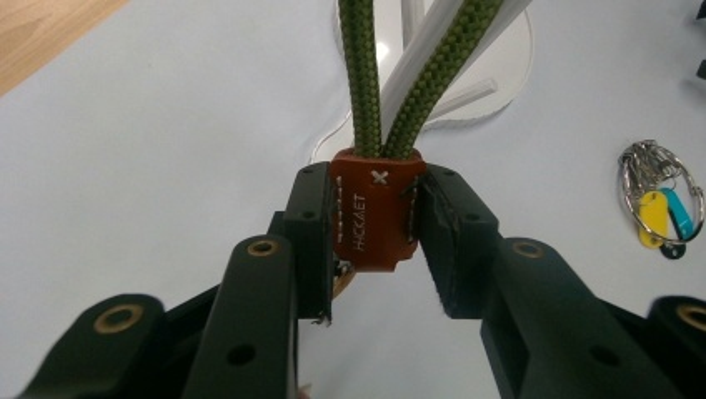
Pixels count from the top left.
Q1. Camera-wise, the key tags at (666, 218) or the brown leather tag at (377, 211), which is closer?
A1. The brown leather tag sits closer.

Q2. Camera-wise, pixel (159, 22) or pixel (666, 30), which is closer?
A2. Pixel (159, 22) sits closer.

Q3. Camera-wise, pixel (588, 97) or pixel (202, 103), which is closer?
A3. Pixel (202, 103) sits closer.

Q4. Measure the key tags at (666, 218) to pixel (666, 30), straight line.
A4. It comes to 19.8 centimeters.

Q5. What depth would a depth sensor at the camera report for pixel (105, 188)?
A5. Its depth is about 22.3 centimeters.

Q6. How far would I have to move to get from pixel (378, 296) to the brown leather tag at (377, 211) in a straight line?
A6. ~16.0 centimeters

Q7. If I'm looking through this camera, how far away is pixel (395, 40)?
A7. Roughly 27.9 centimeters.

